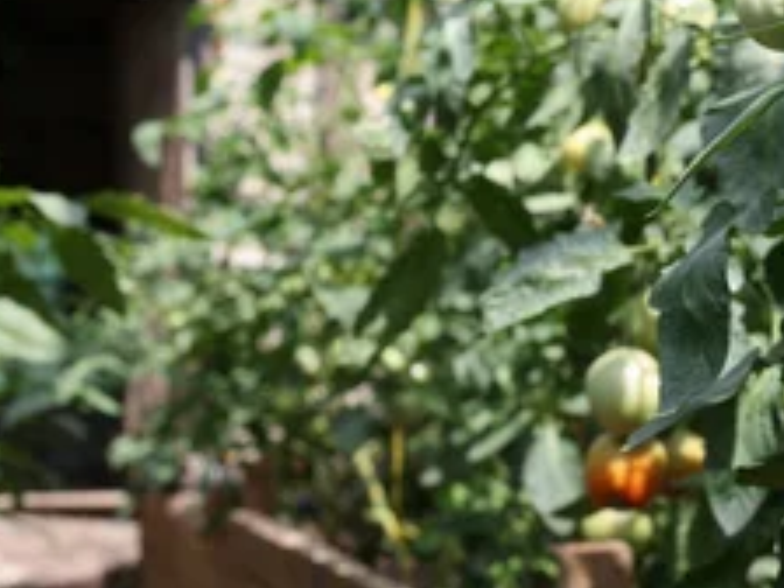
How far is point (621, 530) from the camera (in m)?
2.129
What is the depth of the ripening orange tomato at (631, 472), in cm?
170.9
